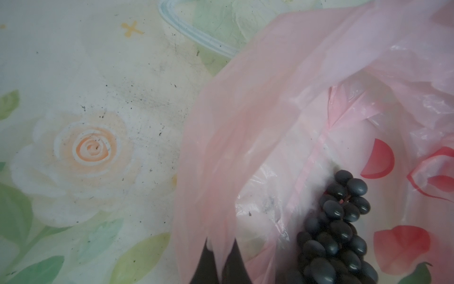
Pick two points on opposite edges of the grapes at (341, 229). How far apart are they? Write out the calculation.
True span ≈ 1.7 cm
Edge pixels: (333, 236), (348, 225)
Apparent span = √((348 − 333)² + (236 − 225)²) = 19 px
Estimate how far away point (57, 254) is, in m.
0.127
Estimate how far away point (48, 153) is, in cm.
14.0
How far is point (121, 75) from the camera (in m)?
0.172
